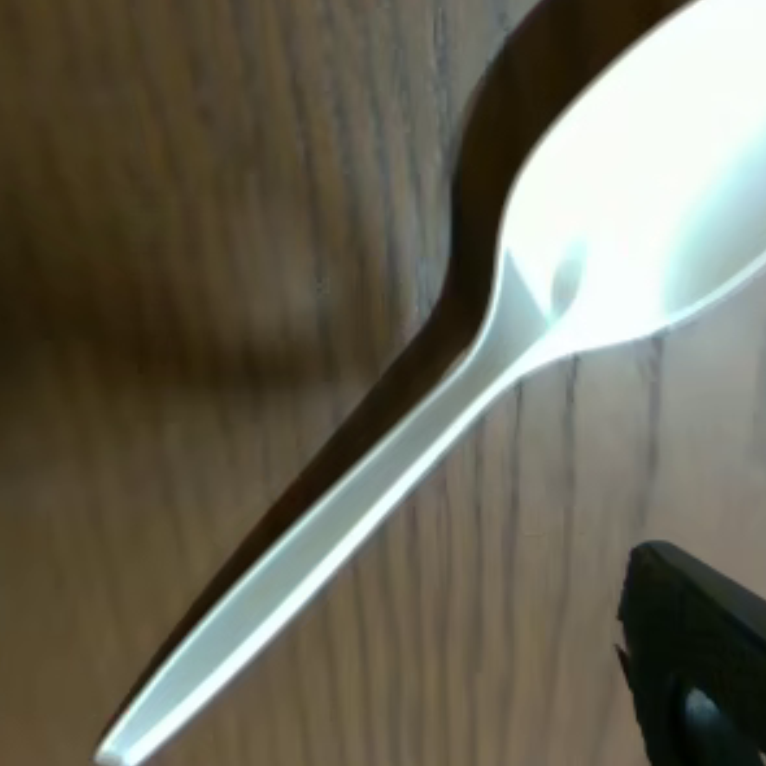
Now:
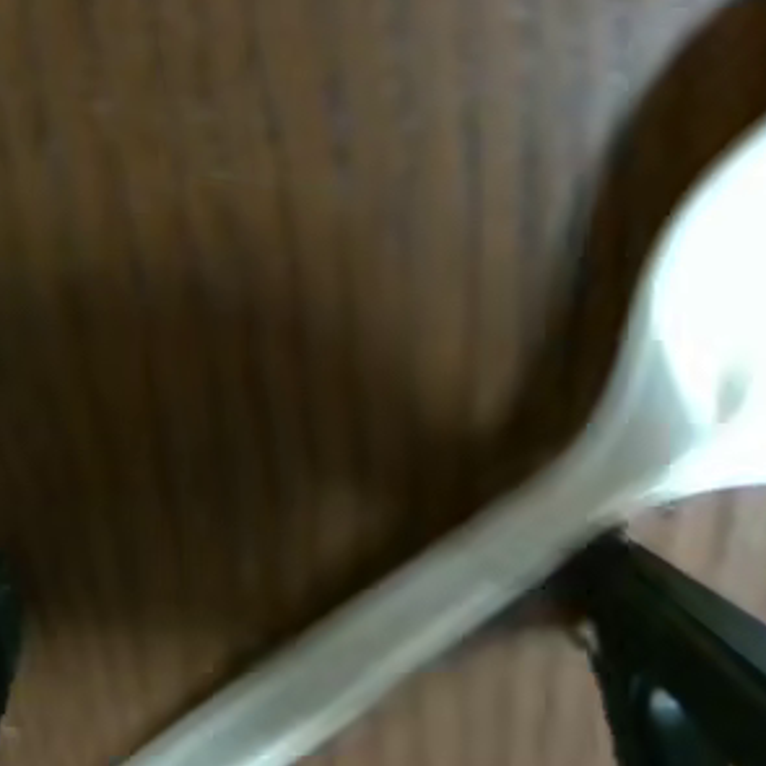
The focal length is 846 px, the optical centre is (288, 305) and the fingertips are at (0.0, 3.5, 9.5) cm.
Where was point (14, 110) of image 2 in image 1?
out of view
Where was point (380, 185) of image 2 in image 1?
[236, 132]
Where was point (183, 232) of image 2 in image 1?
[102, 184]
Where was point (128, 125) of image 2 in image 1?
[54, 106]
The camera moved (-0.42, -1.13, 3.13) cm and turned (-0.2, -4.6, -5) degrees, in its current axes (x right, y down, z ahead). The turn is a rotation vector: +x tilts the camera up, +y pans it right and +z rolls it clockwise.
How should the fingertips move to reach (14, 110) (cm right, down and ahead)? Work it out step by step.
Same point in image 1: out of view, so can't triangulate
Depth by eye ≈ 7.5 cm
Right of the camera = (x - centre x) × depth / focal length = (14 - 288) × 7.5 / 846 = -2.4 cm
Down from the camera = (y - centre y) × depth / focal length = (110 - 305) × 7.5 / 846 = -1.7 cm
From the fingertips = (right, down, depth) - fingertips = (-2.4, -1.7, 7.5) - (0.0, 3.5, 9.5) = (-2.4, -5.2, -2.0) cm
Between the fingers? no
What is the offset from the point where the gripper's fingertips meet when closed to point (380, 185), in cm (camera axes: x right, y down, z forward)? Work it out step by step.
Same point in image 1: (236, 132)
Lens distortion: small
Without the rotation = (236, 132) rotated by (0.2, 4.6, 5) degrees = (319, 128)
Parallax in x = 319 - 380 = -61 px
Pixels from centre = 319 - 288 = 31 px
Depth = (focal length × move right - pixels from centre × move ahead) / parallax = (846 × (-0.42) - 31 × 3.13) / (-61) = (-355.32 - 97.03) / (-61) = -452.35 / (-61) = 7.4 cm
Right of the camera = (x - centre x) × depth / focal length = (380 - 288) × 7.4 / 846 = 0.8 cm
Down from the camera = (y - centre y) × depth / focal length = (185 - 305) × 7.4 / 846 = -1.0 cm
From the fingertips = (right, down, depth) - fingertips = (0.8, -1.0, 7.4) - (0.0, 3.5, 9.5) = (0.8, -4.5, -2.1) cm
Between the fingers? no
